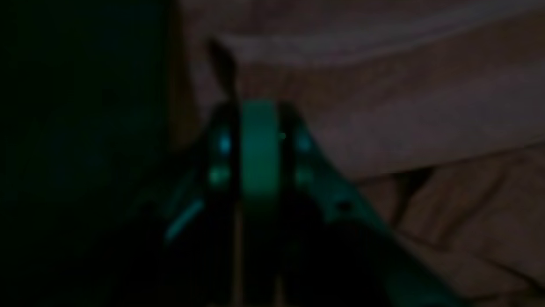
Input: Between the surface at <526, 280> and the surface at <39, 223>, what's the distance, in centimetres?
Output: Approximately 24.5 centimetres
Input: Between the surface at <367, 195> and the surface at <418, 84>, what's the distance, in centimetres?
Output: Approximately 6.0 centimetres
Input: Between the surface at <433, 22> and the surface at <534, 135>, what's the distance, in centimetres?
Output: Approximately 8.1 centimetres
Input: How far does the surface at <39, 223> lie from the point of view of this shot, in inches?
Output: Approximately 7.9 inches
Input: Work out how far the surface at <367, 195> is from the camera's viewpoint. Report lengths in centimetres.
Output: Approximately 23.1 centimetres
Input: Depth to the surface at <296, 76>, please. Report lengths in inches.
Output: Approximately 8.5 inches
